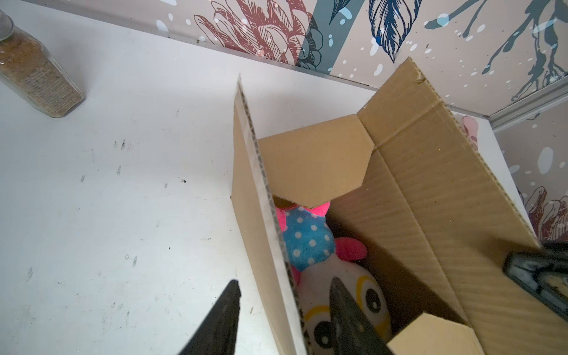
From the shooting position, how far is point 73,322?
0.216m

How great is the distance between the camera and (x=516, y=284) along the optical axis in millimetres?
125

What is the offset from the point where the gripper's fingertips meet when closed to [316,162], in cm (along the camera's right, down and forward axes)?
(3.0, -5.9, 7.8)

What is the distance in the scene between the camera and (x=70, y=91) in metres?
0.271

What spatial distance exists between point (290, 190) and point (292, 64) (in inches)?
15.86

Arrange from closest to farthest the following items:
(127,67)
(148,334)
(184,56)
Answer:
(148,334)
(127,67)
(184,56)

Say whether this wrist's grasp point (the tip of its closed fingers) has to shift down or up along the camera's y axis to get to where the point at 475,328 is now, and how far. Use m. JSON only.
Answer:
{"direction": "down", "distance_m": 0.057}

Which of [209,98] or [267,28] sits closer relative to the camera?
[209,98]

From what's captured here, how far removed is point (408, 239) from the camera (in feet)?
0.605

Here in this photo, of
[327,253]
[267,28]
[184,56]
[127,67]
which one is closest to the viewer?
[327,253]

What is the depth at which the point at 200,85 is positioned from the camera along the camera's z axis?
360mm

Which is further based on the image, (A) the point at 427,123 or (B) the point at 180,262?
(B) the point at 180,262

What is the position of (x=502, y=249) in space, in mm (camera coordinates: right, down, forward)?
(142, 46, 129)

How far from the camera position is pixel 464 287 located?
14.9 cm

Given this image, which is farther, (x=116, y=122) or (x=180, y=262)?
(x=116, y=122)

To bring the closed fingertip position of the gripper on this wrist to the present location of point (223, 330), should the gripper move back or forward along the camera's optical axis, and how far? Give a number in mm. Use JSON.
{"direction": "back", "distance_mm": 24}

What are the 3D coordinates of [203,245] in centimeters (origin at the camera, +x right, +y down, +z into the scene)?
(-11.0, 9.3, 27.6)

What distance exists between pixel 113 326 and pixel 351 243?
283mm

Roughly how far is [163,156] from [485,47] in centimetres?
68.3

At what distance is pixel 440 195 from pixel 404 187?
27mm

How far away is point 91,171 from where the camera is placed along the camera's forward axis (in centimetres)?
26.8

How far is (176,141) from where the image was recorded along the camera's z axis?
0.314 m

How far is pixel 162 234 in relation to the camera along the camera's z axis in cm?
26.6

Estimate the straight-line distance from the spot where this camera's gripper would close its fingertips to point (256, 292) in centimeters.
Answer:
21.0

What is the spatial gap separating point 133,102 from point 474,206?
42.8cm

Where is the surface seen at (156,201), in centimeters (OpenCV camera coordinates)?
(-17.6, 3.7, 27.7)

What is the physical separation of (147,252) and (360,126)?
0.290 meters
